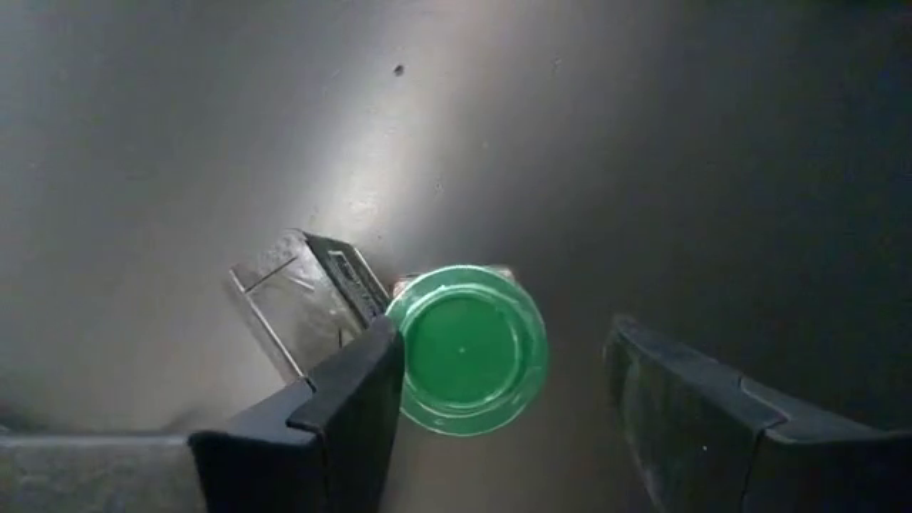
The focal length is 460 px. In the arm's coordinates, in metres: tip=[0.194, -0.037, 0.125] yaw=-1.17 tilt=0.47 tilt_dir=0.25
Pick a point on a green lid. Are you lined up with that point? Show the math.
Green lid: at (463, 314)
Where the gripper would land: (501, 340)
Gap right in the image ≈ -0.009 m
Gap up in the image ≈ 0.006 m
Image right, in the arm's axes = (cos(yaw), sin(yaw)) = (cos(-1.17), sin(-1.17)) = (0.390, -0.921)
Image up, in the arm's axes = (-sin(yaw), cos(yaw)) = (0.921, 0.390)
Move = gap right × image right + gap up × image up = -0.009 × (0.390, -0.921) + 0.006 × (0.921, 0.390) = (0.002, 0.011) m
Target = tip + move = (0.194, -0.037) + (0.002, 0.011) = (0.196, -0.026) m
Distance to move = √(0.002² + 0.011²) = 0.011 m
Lined up (within 0.02 m)? 0.011 < 0.02, so yes
